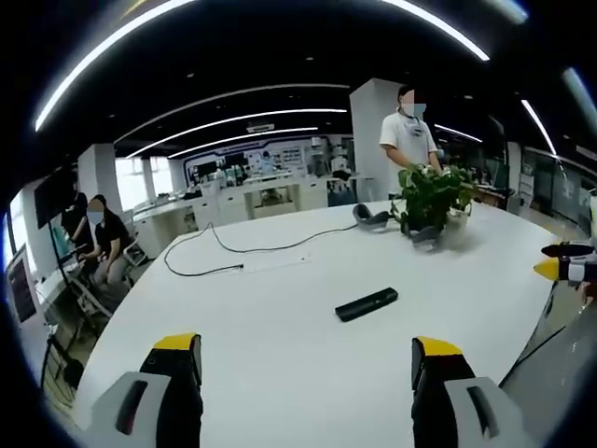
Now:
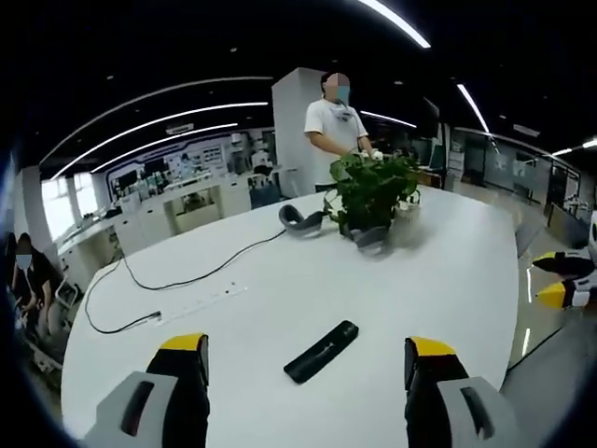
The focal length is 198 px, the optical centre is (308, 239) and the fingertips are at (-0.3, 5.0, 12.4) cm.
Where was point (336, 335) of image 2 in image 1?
[380, 296]
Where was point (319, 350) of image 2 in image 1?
[365, 302]
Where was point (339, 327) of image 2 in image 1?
[383, 291]
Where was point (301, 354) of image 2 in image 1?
[351, 302]
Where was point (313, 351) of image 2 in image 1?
[360, 302]
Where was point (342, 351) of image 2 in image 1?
[383, 307]
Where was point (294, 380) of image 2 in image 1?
[340, 318]
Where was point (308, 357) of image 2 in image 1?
[355, 305]
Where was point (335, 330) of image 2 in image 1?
[380, 292]
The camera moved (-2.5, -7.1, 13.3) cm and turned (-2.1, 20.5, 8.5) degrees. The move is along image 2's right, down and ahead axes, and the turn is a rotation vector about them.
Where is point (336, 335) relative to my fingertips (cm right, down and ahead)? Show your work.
In image 1: (380, 296)
Lens distortion: too large to triangulate
Depth ≈ 31.2 cm
Right of the camera ≈ 4.7 cm
Down from the camera ≈ 16.5 cm
From the fingertips = (right, down, depth) - fingertips = (4.7, 16.5, 31.2) - (-0.3, 5.0, 12.4) = (5.0, 11.5, 18.8) cm
Between the fingers? no
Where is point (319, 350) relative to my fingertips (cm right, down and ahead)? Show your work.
In image 1: (365, 302)
Lens distortion: too large to triangulate
Depth ≈ 28.8 cm
Right of the camera ≈ 1.7 cm
Down from the camera ≈ 18.1 cm
From the fingertips = (right, down, depth) - fingertips = (1.7, 18.1, 28.8) - (-0.3, 5.0, 12.4) = (2.0, 13.1, 16.4) cm
Between the fingers? no
